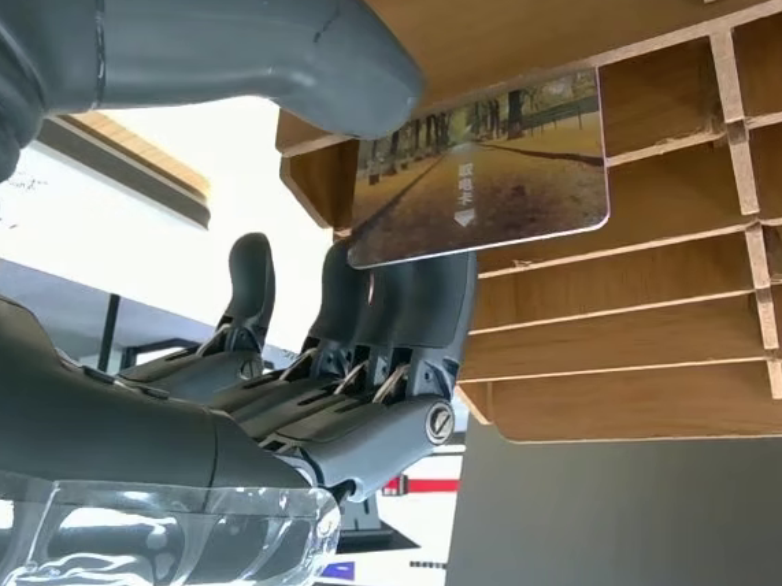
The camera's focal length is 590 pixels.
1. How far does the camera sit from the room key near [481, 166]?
12.6 cm.
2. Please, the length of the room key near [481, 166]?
5.7 cm.
